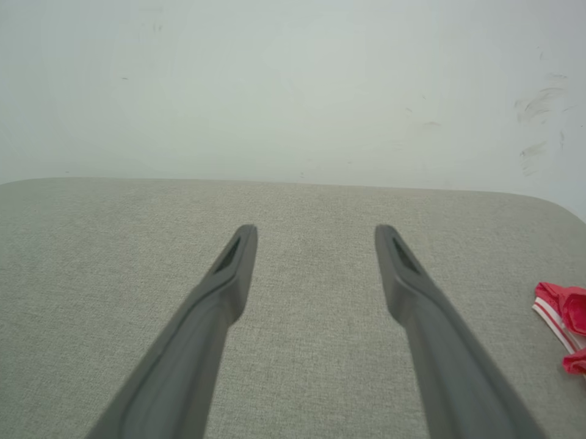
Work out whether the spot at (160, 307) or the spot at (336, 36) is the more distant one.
The farther one is the spot at (336, 36).
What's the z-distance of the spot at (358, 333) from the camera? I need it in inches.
The camera is 10.1 in from the spot at (358, 333).
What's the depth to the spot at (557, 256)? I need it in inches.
I'd say 12.8 in.
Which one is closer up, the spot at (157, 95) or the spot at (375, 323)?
The nearer one is the spot at (375, 323).
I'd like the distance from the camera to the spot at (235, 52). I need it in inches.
22.9 in, roughly.
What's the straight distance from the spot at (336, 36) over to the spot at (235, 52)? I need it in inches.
Roughly 7.7 in in a straight line.
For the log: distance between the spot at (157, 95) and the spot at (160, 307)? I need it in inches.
21.0 in
